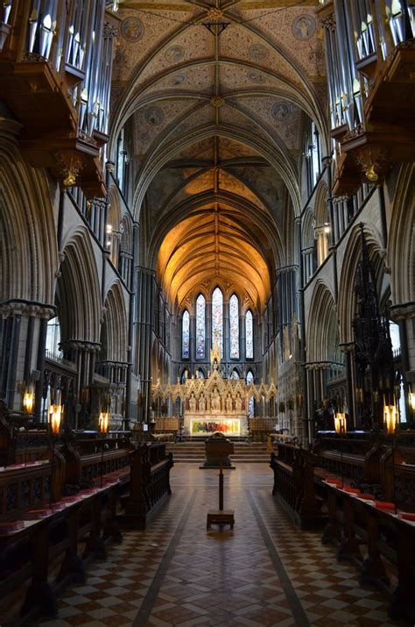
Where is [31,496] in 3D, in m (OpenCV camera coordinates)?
(-1.72, 1.78, 5.12)

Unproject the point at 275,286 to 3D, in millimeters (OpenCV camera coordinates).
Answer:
(4764, -1906, 36938)

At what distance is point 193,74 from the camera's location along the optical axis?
866 inches

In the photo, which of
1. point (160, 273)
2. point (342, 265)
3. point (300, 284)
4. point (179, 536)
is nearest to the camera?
point (179, 536)

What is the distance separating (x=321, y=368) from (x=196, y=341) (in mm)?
28142

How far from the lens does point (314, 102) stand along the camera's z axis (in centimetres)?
1995

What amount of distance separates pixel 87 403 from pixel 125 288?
8.59 metres

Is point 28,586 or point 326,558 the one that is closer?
point 28,586

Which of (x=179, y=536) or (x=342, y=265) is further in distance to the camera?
(x=342, y=265)

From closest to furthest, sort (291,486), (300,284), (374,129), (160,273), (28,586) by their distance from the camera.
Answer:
(28,586) < (291,486) < (374,129) < (300,284) < (160,273)

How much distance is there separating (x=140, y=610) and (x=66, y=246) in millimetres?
13407

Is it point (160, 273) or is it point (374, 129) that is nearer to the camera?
point (374, 129)

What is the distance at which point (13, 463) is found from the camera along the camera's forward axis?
272 inches

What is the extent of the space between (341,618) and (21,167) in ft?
36.2

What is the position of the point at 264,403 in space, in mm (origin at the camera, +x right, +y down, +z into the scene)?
(3771, 5930, 34594)

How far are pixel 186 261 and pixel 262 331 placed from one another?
9523 millimetres

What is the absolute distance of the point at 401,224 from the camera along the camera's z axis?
12711 mm

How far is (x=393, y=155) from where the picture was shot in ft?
36.7

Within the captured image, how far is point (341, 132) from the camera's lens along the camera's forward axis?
13078 mm

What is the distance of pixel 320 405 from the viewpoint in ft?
67.2

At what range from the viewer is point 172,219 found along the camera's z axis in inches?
1271

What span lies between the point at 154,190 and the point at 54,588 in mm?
28397

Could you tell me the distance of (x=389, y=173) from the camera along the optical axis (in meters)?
13.0
